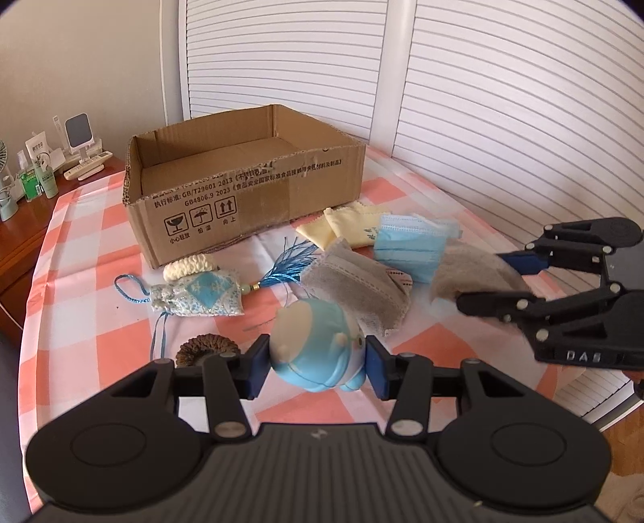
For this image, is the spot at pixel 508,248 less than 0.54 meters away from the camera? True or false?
True

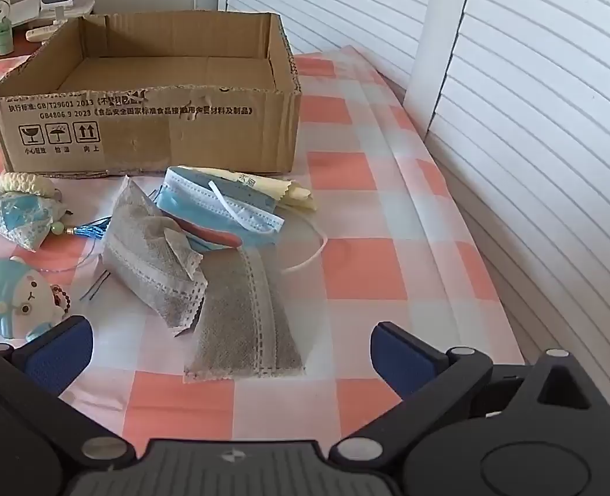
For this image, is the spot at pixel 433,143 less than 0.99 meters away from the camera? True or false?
True

